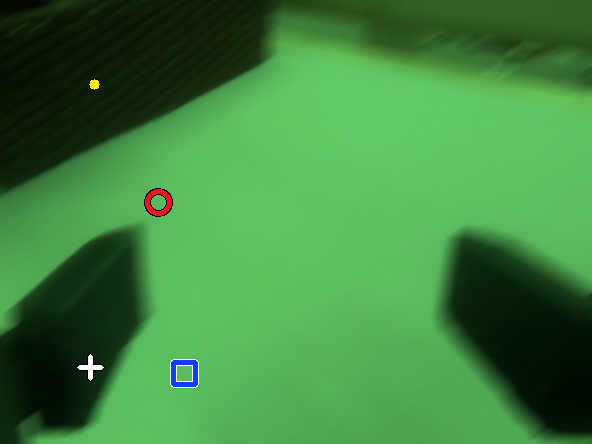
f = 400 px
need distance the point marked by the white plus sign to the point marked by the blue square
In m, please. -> 0.139
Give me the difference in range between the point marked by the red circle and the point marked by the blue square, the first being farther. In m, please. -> 0.104
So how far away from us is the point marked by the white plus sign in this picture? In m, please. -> 0.069
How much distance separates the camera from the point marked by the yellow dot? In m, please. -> 0.345
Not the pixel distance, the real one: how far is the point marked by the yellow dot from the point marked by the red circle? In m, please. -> 0.140
